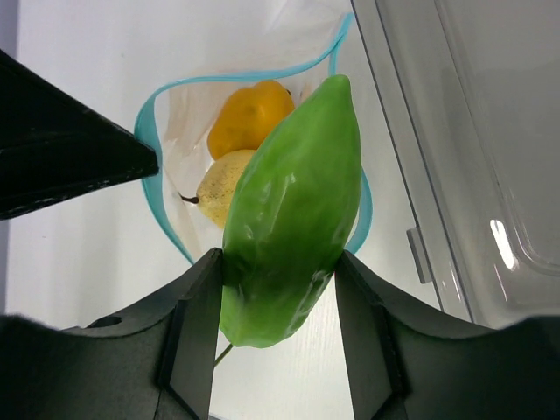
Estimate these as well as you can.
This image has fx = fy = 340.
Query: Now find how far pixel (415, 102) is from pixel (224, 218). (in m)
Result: 0.190 meters.
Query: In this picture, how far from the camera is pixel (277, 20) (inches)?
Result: 13.7 inches.
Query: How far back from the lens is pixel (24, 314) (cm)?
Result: 53.7 centimeters.
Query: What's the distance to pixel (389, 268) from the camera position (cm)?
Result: 30.5 centimeters.
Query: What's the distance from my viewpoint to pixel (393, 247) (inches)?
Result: 11.9 inches.
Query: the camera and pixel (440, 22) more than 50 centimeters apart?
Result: No.
